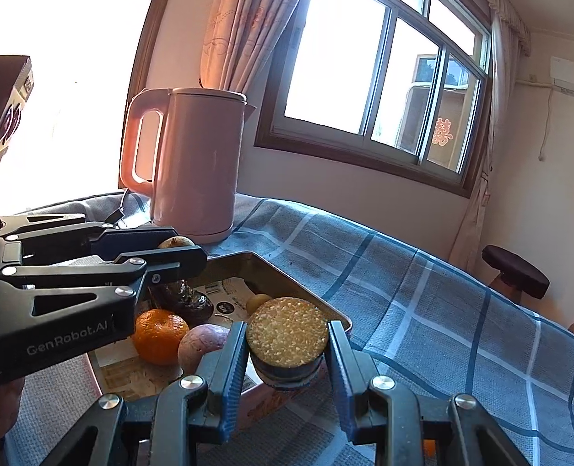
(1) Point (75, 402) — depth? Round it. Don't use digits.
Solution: five inches
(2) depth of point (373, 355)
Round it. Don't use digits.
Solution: ten inches
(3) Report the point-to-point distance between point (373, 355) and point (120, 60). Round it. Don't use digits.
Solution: forty-seven inches
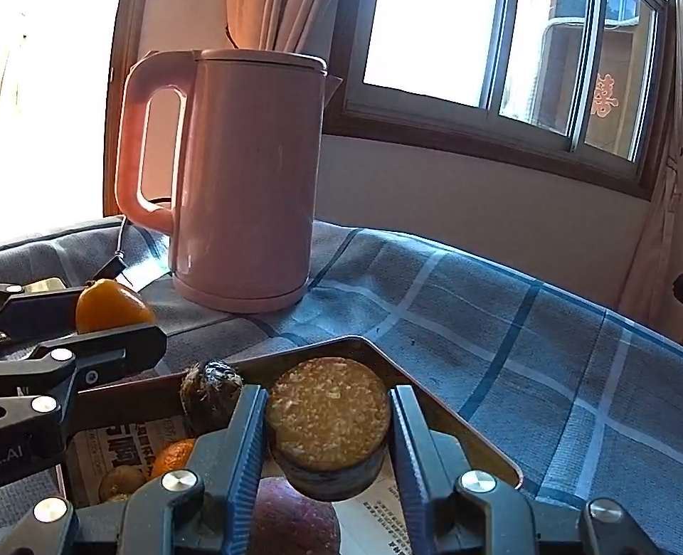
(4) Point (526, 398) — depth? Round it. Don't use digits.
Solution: twelve inches
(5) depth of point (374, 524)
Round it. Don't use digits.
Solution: eight inches
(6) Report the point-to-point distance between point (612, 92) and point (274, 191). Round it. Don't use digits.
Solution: eighty inches
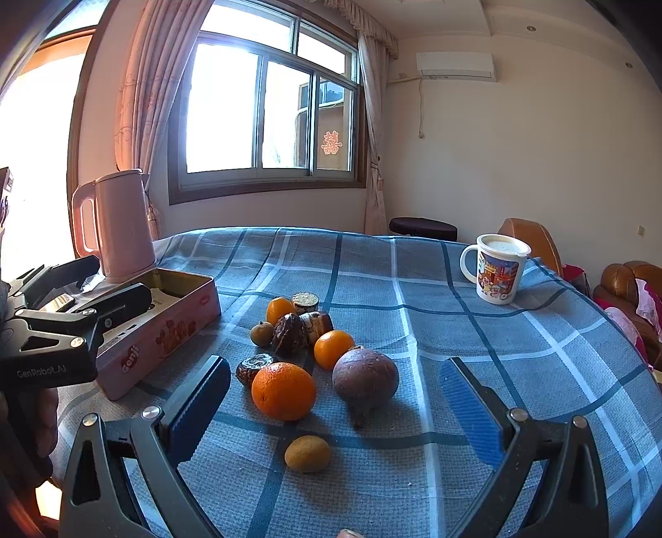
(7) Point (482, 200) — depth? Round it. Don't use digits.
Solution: seventy-eight inches
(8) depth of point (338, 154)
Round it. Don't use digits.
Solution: eighty-four inches
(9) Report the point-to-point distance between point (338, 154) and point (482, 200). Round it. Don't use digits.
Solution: fifty-five inches
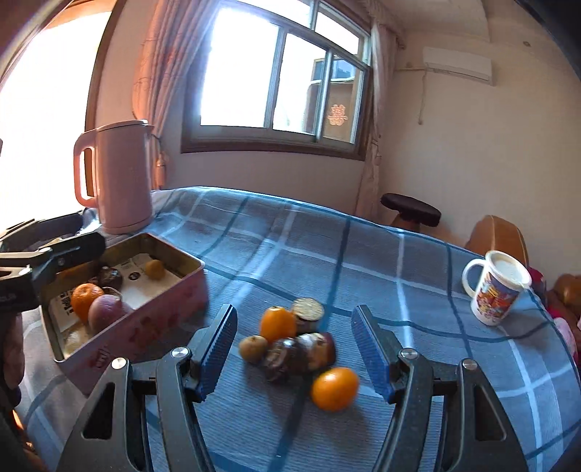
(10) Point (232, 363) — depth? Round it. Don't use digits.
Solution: seven inches
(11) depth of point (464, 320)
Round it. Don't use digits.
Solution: ten inches
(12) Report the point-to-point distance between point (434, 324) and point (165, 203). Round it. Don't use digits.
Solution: twenty-three inches
